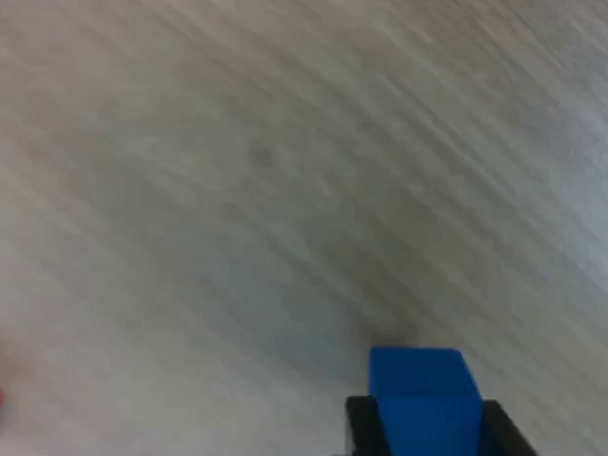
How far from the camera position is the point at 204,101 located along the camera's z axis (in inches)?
6.56

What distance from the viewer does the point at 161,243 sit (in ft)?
0.597

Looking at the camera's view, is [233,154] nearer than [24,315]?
Yes

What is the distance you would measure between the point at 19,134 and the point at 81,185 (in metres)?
0.022

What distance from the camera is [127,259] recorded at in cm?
18.5

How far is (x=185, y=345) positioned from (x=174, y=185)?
5.4cm

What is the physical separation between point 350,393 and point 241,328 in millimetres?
41

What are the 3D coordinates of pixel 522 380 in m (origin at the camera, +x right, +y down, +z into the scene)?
(0.068, 0.048, 0.188)

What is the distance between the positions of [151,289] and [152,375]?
31mm

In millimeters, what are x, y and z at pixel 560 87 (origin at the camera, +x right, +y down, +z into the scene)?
(68, -37, 158)

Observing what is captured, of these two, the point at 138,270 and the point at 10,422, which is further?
the point at 10,422

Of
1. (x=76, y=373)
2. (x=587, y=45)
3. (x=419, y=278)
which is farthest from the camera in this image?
(x=76, y=373)

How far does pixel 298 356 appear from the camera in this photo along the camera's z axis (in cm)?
19.1

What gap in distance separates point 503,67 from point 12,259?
6.13 inches

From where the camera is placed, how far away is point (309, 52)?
6.30 inches

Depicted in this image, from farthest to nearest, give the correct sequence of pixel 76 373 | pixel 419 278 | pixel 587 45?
pixel 76 373 > pixel 419 278 > pixel 587 45

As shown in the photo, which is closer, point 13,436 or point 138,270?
point 138,270

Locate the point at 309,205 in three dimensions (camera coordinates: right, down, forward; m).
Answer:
(0.002, -0.007, 0.174)

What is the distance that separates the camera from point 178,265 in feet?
0.604

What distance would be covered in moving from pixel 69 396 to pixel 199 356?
0.049 metres

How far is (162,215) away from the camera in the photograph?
0.179m

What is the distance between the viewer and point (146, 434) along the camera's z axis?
8.12 inches

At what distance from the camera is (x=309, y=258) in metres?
0.180
